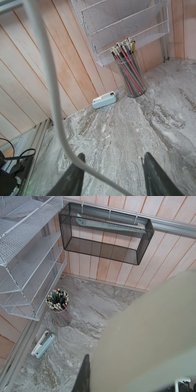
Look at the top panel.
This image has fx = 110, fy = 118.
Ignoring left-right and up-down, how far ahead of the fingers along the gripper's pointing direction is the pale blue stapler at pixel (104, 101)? ~32.9cm.
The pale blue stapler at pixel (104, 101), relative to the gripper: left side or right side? Left.
